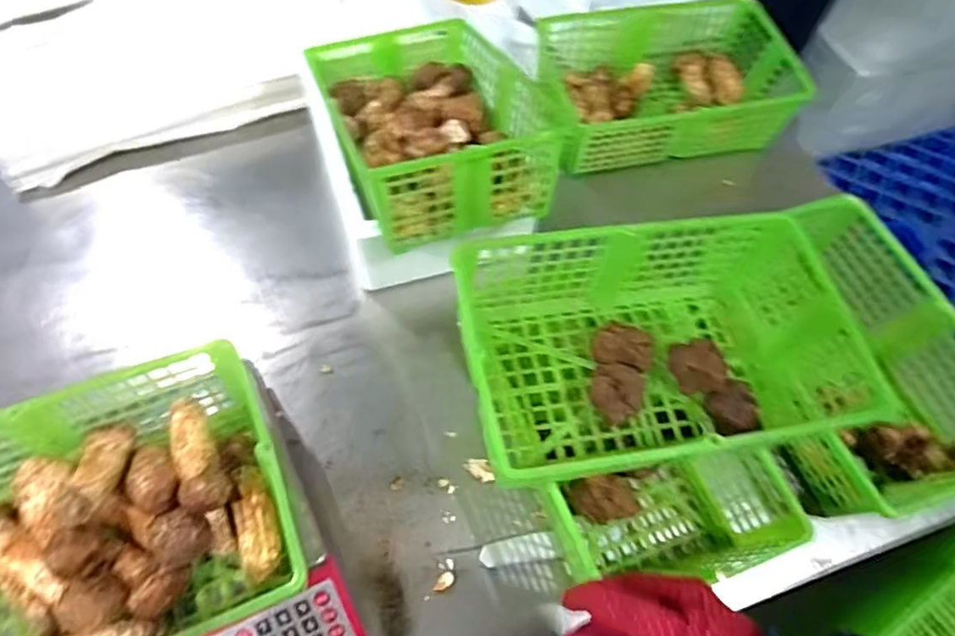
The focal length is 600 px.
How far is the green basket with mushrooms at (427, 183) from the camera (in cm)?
69.3
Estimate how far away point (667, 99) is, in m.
0.802
